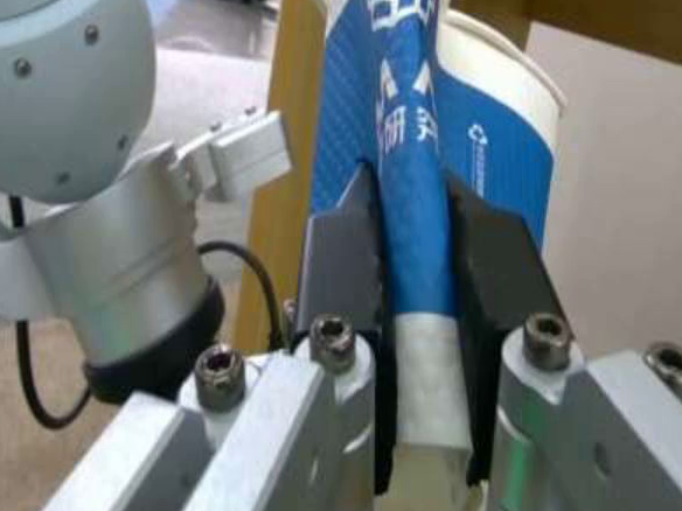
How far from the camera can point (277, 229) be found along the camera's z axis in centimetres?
46.8

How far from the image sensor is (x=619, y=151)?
31.33 inches

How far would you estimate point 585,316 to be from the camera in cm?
85.5

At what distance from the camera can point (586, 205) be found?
835mm

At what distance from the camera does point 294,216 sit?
0.469 metres

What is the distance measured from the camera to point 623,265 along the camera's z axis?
0.806 meters

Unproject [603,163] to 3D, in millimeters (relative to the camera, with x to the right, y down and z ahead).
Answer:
(384, -101, 813)

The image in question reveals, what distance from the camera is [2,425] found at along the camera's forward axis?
81.4cm

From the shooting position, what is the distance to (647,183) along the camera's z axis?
0.773 metres

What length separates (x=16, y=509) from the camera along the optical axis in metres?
0.724

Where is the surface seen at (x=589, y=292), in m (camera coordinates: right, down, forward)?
(0.374, 0.041, 0.846)
